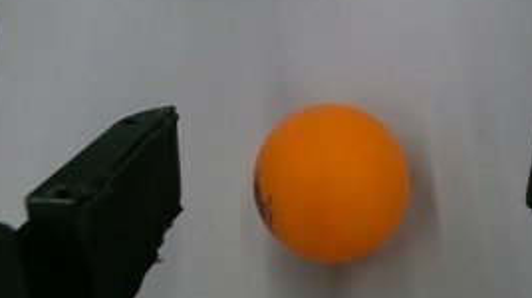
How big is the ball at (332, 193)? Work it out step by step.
True span ~ 3.9 cm
Edge pixels: (332, 104), (332, 263)
Apparent span = 263 - 104 = 159 px
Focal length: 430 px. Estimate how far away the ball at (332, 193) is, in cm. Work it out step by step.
Distance = focal length * true span / apparent span = 430 * 3.9 / 159 = 10.5 cm
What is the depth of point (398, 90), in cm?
13.9
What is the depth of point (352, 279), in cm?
12.5
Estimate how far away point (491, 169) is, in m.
0.128
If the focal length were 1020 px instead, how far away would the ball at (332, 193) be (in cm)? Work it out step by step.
Distance = focal length * true span / apparent span = 1020 * 3.9 / 159 = 25.0 cm
